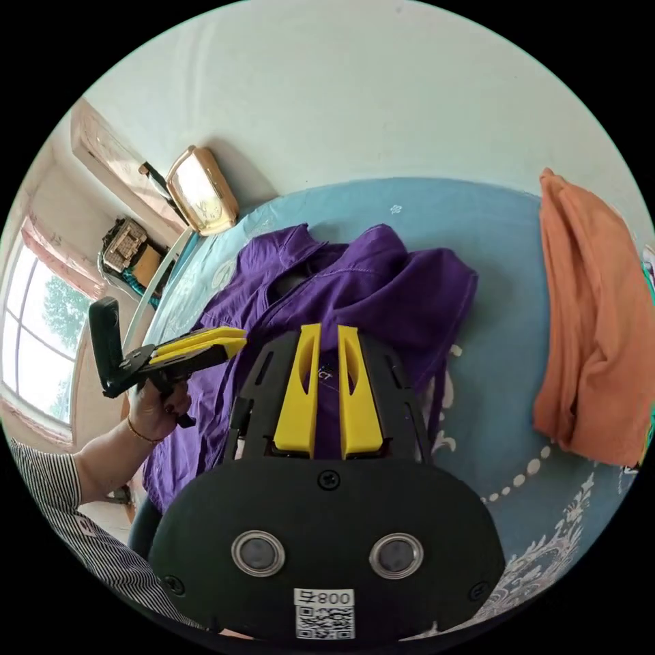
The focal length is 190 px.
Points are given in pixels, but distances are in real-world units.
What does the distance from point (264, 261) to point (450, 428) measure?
0.469 meters

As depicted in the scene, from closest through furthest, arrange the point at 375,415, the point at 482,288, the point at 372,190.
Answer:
1. the point at 375,415
2. the point at 482,288
3. the point at 372,190

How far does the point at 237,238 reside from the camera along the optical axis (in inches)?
24.38

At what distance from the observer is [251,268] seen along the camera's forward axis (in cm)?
45.5

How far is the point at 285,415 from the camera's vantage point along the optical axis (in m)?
0.068

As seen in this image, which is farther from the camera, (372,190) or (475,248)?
(372,190)

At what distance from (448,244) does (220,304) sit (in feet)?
1.650

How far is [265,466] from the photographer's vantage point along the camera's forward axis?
4.7 centimetres

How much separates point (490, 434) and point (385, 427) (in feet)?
0.656

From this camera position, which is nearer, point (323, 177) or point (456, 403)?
point (456, 403)

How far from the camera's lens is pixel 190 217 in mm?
741

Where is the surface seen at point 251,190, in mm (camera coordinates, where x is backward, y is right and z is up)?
(-625, -329, 596)

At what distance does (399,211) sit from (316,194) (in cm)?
30.9

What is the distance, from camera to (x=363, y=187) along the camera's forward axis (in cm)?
41.8

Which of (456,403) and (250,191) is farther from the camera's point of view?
(250,191)

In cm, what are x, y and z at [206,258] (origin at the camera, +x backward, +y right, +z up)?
(-69.2, -53.9, 32.6)

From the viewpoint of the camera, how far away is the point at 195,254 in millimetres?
797

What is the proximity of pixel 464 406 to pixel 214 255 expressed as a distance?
890mm

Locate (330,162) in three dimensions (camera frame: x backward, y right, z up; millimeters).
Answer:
(-428, 1, 506)

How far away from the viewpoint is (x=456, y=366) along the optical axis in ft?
0.652

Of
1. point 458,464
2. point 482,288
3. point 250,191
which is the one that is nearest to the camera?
point 458,464

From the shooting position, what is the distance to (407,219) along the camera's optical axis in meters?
0.315

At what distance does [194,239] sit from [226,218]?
1.184 feet
